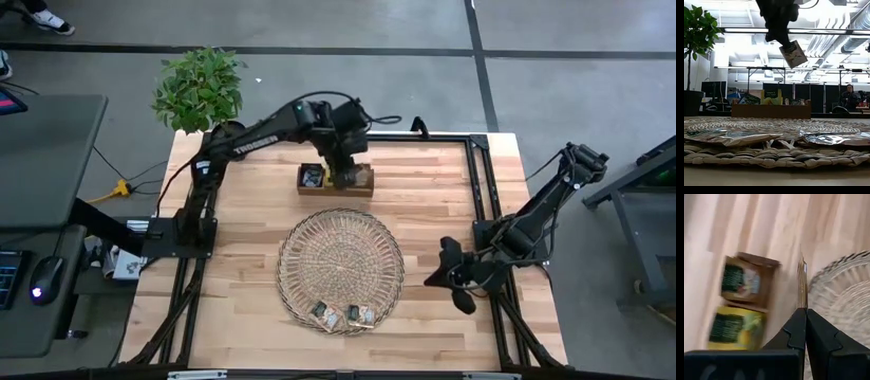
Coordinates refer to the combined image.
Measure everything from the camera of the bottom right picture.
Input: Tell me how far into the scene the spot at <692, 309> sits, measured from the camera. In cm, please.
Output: 31.9
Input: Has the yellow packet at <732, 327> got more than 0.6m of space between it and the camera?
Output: No
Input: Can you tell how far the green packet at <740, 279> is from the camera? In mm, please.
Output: 280
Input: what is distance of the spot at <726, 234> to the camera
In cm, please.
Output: 33.3
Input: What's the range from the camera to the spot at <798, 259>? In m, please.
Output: 0.332
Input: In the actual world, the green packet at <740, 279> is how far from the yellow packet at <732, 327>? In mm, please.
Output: 78
